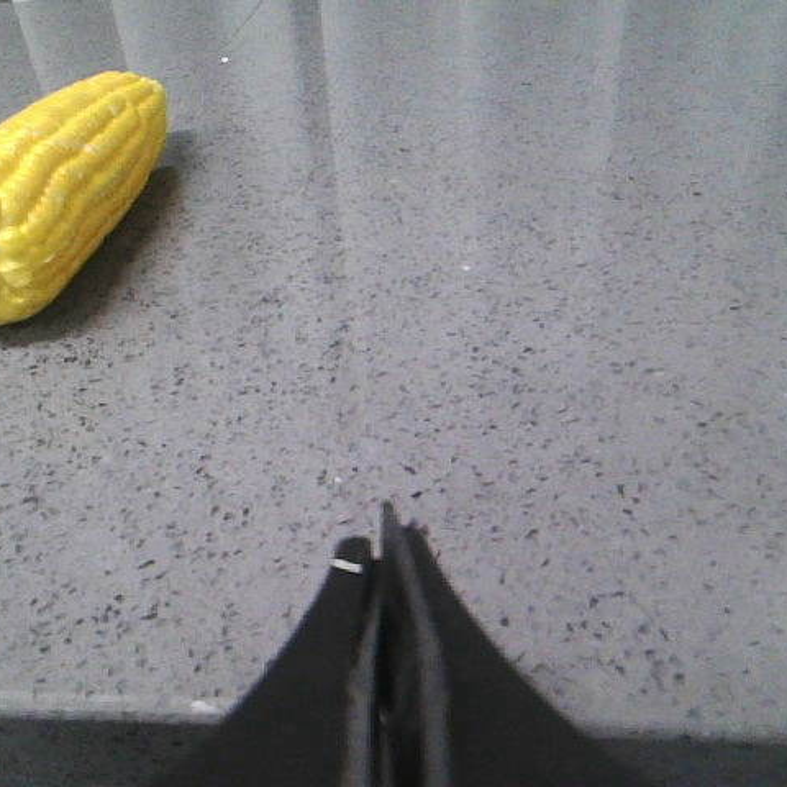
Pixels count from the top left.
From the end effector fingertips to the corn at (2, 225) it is 17.4 centimeters.
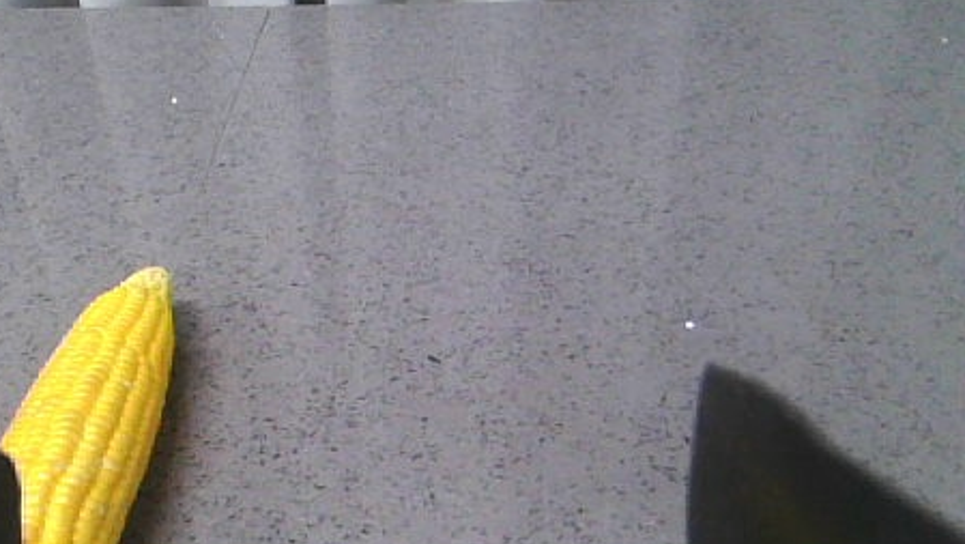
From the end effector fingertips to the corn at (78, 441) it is 24.0 centimeters.
